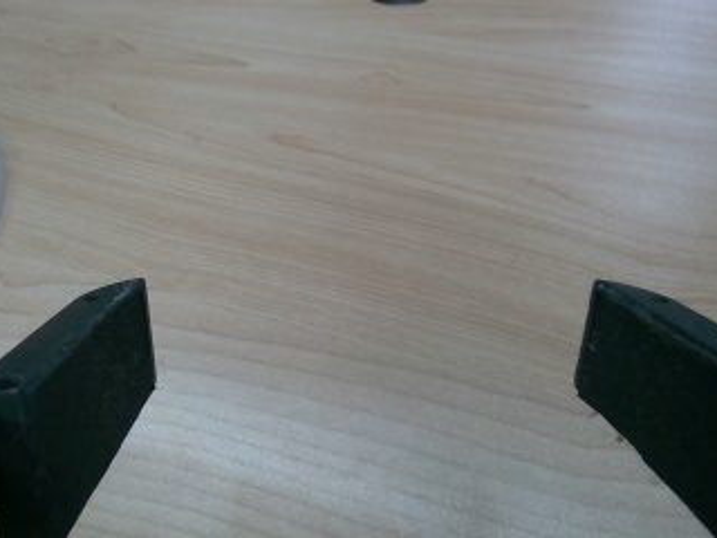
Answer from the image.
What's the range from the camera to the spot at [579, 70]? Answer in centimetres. About 25.9cm.
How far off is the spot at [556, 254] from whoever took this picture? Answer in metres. The depth is 0.192m.
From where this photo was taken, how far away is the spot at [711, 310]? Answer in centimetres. Looks like 17.8cm.
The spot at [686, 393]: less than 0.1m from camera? Yes
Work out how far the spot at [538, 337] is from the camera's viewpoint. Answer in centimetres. 17.1cm, roughly.
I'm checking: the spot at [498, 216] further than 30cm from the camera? No
